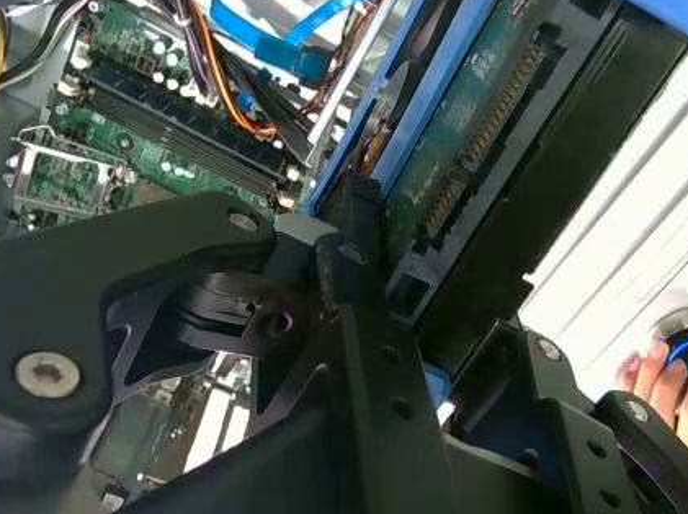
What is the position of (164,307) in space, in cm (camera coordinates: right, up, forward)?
(-2.8, -0.8, 10.3)

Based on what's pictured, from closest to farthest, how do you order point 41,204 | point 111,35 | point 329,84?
point 329,84, point 111,35, point 41,204

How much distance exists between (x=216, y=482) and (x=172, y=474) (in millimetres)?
412

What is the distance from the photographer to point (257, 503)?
68mm

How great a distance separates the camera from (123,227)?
95 mm

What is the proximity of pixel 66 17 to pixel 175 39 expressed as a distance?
0.064 metres

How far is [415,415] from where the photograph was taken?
0.080 metres

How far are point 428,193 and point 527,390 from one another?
4.1 centimetres

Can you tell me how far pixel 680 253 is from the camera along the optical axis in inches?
18.35

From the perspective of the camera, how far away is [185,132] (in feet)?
1.333

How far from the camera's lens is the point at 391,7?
0.843 feet

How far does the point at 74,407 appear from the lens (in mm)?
65

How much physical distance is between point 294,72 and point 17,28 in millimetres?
279

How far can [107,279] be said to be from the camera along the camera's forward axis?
3.29 inches

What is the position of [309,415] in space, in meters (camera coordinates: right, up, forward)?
(-0.004, -0.020, 0.083)

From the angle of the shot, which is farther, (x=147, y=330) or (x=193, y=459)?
(x=193, y=459)

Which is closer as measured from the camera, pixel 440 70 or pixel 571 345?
pixel 440 70

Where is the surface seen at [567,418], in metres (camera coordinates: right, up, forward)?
(0.034, -0.024, 0.095)

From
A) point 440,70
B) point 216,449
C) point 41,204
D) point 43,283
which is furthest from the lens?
point 216,449

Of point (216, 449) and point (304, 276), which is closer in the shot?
point (304, 276)

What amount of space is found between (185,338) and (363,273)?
0.031 metres

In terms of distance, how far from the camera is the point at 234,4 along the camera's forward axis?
1.320ft
